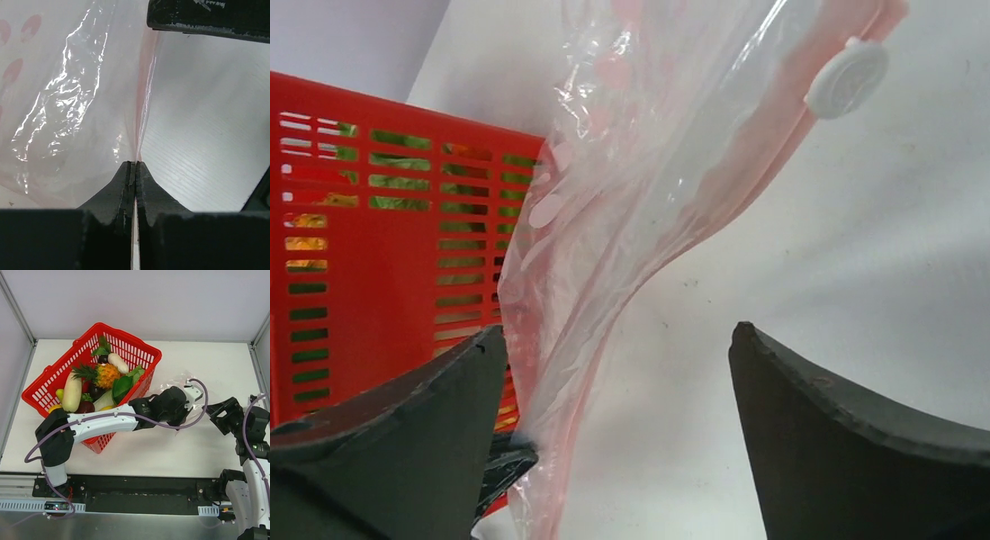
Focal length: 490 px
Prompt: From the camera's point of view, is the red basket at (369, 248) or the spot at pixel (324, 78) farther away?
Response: The spot at pixel (324, 78).

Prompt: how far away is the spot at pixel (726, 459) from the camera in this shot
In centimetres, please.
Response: 30 cm.

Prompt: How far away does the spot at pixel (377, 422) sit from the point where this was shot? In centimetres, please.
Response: 7 cm.

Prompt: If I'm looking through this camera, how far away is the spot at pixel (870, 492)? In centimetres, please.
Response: 7 cm.

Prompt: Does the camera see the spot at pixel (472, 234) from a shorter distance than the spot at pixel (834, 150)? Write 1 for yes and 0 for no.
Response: 0

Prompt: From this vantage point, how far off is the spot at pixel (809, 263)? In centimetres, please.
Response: 25 cm.

